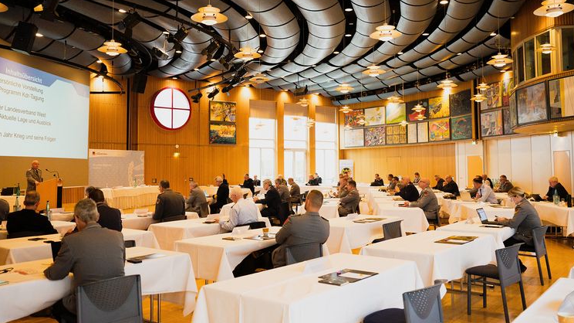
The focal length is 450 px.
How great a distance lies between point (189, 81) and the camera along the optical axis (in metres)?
21.6

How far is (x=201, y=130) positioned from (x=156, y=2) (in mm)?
11114

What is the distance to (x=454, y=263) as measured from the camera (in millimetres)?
4707

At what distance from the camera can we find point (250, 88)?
23.7m

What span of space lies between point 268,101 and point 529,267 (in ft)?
60.6

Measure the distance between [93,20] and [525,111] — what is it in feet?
41.1

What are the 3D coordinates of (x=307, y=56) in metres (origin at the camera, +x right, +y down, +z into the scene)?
(0.72, -3.71, 15.90)

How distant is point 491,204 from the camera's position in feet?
32.4

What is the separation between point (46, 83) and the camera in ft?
42.0

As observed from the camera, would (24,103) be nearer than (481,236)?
No

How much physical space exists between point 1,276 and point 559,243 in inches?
400

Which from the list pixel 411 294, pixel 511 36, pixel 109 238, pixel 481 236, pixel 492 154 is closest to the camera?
pixel 411 294

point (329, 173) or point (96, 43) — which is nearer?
point (96, 43)

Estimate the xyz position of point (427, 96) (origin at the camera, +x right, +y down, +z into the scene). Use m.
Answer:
(7.15, -3.27, 22.80)

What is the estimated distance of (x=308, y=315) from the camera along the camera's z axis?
2.82 metres

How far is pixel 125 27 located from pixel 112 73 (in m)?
7.67

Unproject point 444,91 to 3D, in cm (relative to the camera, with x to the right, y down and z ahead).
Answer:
(751, -332, 2136)

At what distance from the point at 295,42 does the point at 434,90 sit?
10805 millimetres

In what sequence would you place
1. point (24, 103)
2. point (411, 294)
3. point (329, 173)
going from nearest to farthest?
1. point (411, 294)
2. point (24, 103)
3. point (329, 173)

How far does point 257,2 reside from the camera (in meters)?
10.7

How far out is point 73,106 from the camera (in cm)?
1405

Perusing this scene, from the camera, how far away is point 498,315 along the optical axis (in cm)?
508
